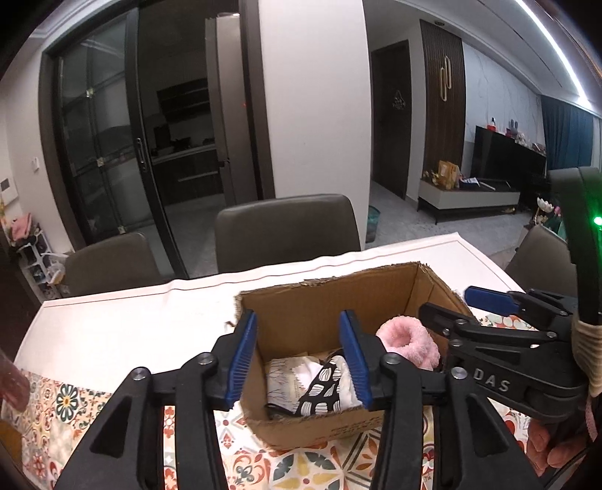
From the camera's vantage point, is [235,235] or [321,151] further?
[321,151]

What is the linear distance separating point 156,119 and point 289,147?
270.0cm

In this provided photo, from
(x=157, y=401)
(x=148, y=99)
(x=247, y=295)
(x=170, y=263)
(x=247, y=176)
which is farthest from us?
(x=148, y=99)

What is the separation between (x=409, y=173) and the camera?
7.979ft

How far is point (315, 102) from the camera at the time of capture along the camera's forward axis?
3.350ft

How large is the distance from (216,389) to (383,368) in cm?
6.2

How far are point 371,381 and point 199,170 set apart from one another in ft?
10.78

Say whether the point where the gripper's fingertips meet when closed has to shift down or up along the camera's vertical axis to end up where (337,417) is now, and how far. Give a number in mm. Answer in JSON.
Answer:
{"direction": "down", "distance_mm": 85}

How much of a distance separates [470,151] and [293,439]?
3229 mm

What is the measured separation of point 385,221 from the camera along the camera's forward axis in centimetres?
222.8

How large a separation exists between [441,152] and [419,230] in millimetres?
1008

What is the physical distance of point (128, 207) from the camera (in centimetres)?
120.4

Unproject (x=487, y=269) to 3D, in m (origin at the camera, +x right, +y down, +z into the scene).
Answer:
(0.490, 0.034, 0.452)

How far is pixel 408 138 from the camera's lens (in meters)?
2.27

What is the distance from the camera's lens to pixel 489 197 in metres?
2.04

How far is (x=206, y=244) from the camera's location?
206.6 centimetres

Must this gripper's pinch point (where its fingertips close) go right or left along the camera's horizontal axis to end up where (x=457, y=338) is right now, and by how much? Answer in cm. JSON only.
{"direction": "right", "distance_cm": 9.2}

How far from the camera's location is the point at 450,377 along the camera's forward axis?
64mm

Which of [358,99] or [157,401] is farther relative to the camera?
[358,99]

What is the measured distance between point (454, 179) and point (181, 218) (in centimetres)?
319.7

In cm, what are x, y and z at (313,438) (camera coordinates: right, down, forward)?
(1.5, 18.4, 18.2)

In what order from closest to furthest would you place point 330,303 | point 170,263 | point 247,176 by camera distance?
point 330,303, point 247,176, point 170,263

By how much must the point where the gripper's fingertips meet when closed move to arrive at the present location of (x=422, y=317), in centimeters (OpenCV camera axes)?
(9.5, 1.2, 2.5)

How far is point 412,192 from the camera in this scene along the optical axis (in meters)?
2.46

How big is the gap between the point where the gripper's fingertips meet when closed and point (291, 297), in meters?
0.13

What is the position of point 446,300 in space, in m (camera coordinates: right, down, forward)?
(0.170, 0.051, 0.223)

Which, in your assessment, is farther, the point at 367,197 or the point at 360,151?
the point at 367,197
